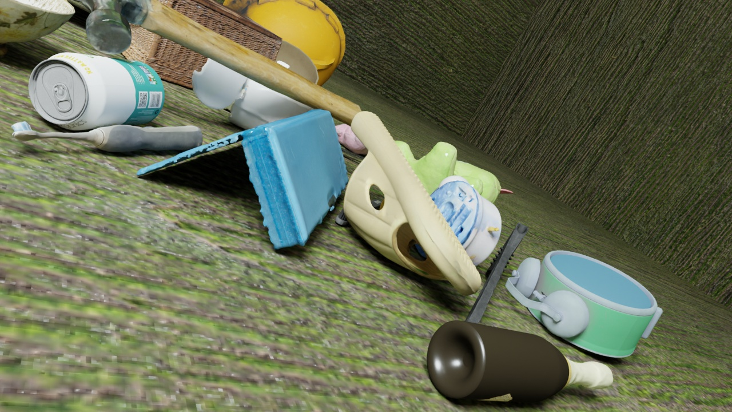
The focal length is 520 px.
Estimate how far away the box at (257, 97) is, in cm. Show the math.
Endpoints: (193, 72), (286, 118)
Actual size ≈ 12.2 cm
Apparent size = √((286 − 193)² + (118 − 72)²) = 104 px
Depth = focal length × actual size ÷ apparent size = 520 × 12.2 ÷ 104 = 61.0 cm
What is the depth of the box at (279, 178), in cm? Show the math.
Endpoints: (137, 175), (332, 116)
Actual size ≈ 18.5 cm
Apparent size = √((332 − 137)² + (175 − 116)²) = 204 px
Depth = focal length × actual size ÷ apparent size = 520 × 18.5 ÷ 204 = 47.2 cm
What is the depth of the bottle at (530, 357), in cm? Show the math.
Endpoints: (426, 361), (609, 368)
Actual size ≈ 12.8 cm
Apparent size = √((609 − 426)² + (368 − 361)²) = 183 px
Depth = focal length × actual size ÷ apparent size = 520 × 12.8 ÷ 183 = 36.4 cm
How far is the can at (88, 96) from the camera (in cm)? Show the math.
Endpoints: (28, 86), (163, 101)
Actual size ≈ 10.7 cm
Apparent size = √((163 − 28)² + (101 − 86)²) = 136 px
Depth = focal length × actual size ÷ apparent size = 520 × 10.7 ÷ 136 = 40.9 cm
